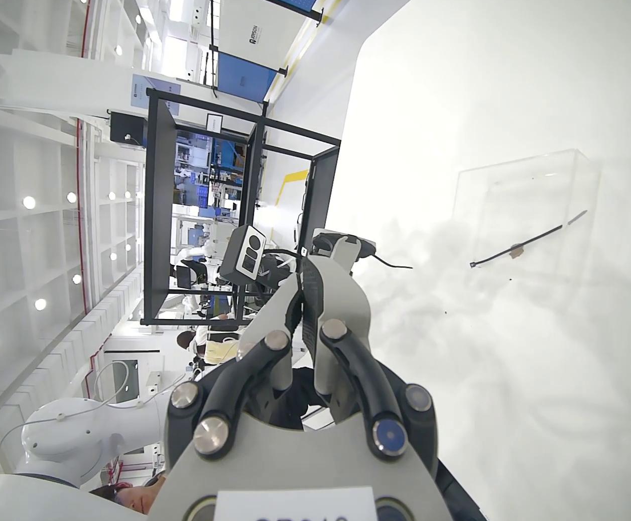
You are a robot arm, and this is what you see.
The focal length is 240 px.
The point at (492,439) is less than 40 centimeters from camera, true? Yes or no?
yes
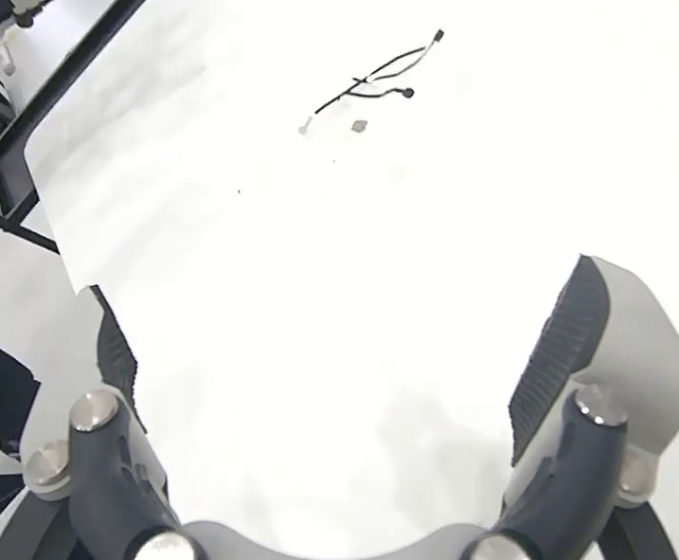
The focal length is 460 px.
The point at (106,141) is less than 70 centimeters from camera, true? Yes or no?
yes
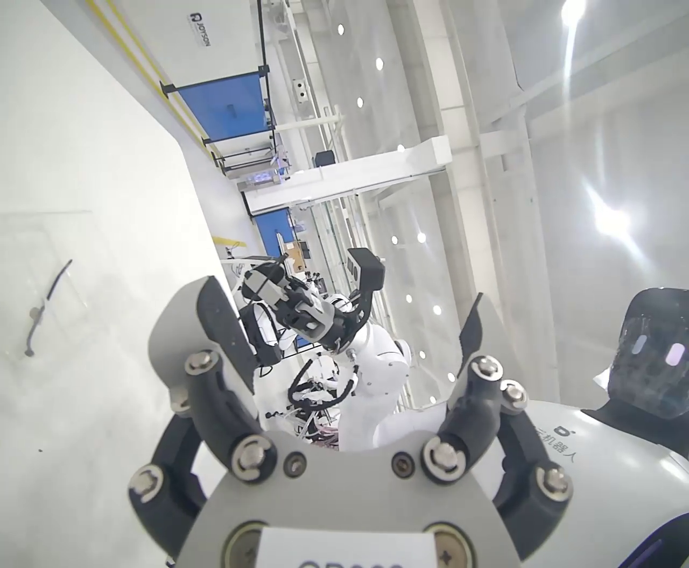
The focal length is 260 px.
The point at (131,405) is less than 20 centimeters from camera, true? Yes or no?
no
